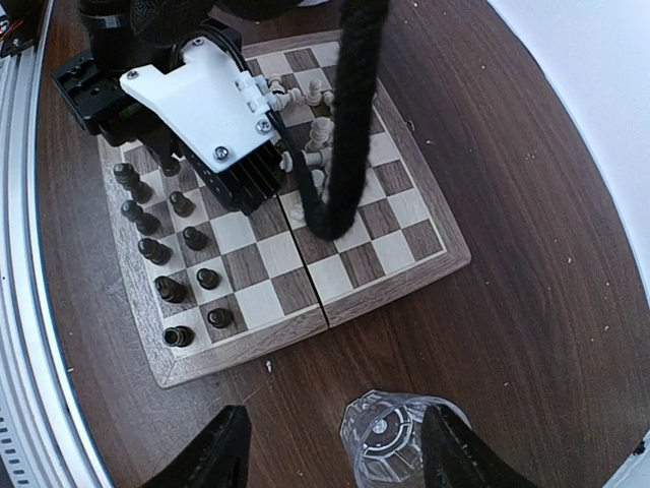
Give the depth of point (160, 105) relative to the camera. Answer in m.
Roughly 0.134m.
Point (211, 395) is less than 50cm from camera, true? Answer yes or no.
Yes.
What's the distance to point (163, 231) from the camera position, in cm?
Roughly 25.5cm.
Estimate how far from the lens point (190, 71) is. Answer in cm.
Roughly 14.3cm.
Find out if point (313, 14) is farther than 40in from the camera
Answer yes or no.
No.
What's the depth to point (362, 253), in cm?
Roughly 27.9cm.
